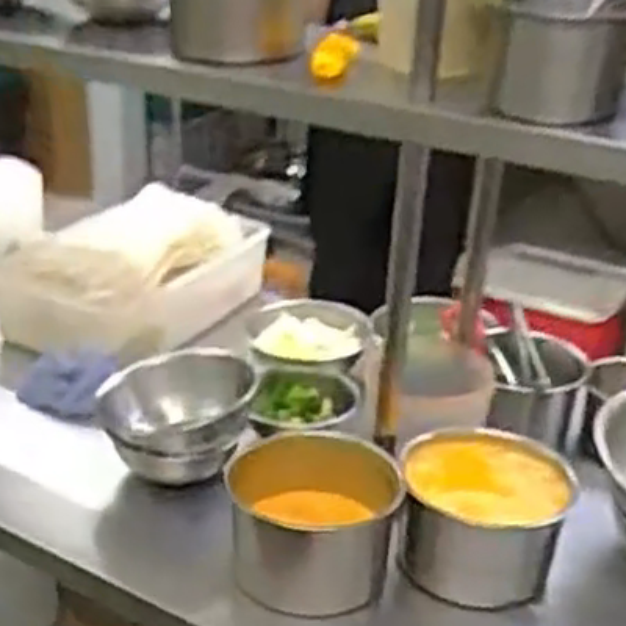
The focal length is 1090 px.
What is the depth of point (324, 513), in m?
1.110
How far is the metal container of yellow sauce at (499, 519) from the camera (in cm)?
115.1
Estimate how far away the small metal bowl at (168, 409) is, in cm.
131.4
